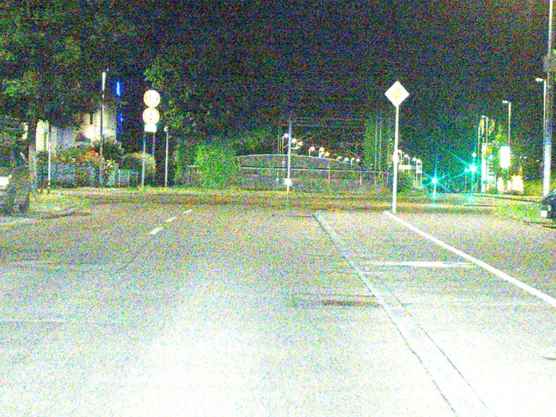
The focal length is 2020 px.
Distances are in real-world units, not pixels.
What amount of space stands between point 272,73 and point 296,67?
83.3 inches

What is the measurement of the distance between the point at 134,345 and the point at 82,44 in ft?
107

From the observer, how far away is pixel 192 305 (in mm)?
18906

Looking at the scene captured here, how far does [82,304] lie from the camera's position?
18.5 meters

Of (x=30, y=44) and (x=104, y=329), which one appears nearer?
(x=104, y=329)

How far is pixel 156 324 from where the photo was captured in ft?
55.2

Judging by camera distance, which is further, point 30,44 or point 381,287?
point 30,44

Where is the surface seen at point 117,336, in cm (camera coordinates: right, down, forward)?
(-125, 99, 1572)

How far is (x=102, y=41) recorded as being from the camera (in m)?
48.7

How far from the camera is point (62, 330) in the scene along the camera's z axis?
52.9ft

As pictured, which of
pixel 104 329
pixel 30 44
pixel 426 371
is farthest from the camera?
pixel 30 44

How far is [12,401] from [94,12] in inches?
1392

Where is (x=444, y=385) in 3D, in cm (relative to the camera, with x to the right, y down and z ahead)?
(105, 111, 1280)

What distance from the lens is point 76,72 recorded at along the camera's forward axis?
158 ft

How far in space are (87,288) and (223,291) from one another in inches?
55.7

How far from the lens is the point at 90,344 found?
15042mm

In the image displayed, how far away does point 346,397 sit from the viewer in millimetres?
12548

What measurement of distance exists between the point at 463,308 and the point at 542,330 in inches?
83.7

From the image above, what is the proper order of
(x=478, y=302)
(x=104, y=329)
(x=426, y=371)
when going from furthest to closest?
(x=478, y=302) → (x=104, y=329) → (x=426, y=371)

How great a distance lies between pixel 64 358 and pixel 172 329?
238 cm

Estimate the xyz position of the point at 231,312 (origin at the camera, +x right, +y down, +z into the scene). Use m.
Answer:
(-0.41, 0.92, 18.24)

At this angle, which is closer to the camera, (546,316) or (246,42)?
(546,316)

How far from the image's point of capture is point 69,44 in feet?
157
